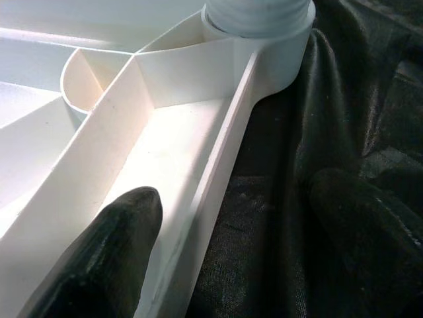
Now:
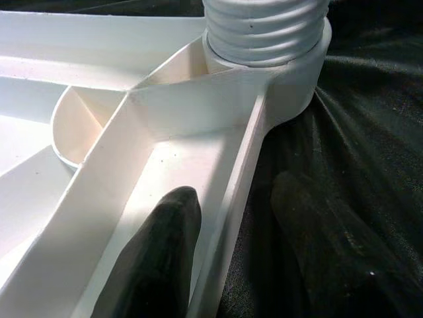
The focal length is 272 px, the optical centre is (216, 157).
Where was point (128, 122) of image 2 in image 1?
[132, 84]
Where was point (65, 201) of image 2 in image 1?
[79, 140]
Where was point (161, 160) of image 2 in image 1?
[160, 124]
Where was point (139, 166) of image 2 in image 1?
[141, 127]
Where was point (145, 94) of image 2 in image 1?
[147, 58]
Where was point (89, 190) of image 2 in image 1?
[99, 136]
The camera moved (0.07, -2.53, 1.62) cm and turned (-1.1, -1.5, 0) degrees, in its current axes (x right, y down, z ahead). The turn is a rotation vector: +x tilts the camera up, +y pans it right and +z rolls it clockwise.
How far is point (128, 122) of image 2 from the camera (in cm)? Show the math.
In image 1: (132, 84)
Lens distortion: small
Without the rotation = (132, 84) rotated by (1.1, 1.5, 0) degrees = (139, 79)
Disparity in y = 79 − 122 = -43 px
Pixels from centre = 79 − 157 = -78 px
Depth = (focal length × move down − pixels from centre × move ahead) ÷ disparity = (272 × (-2.53) − (-78) × 1.62) ÷ (-43) = (-688.16 − (-126.36)) ÷ (-43) = -561.8 ÷ (-43) = 13.1 cm
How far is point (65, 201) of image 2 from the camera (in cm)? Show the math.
In image 1: (79, 140)
Lens distortion: small
Without the rotation = (79, 140) rotated by (1.1, 1.5, 0) degrees = (88, 135)
Disparity in y = 135 − 201 = -66 px
Pixels from centre = 135 − 157 = -22 px
Depth = (focal length × move down − pixels from centre × move ahead) ÷ disparity = (272 × (-2.53) − (-22) × 1.62) ÷ (-66) = (-688.16 − (-35.64)) ÷ (-66) = -652.52 ÷ (-66) = 9.9 cm
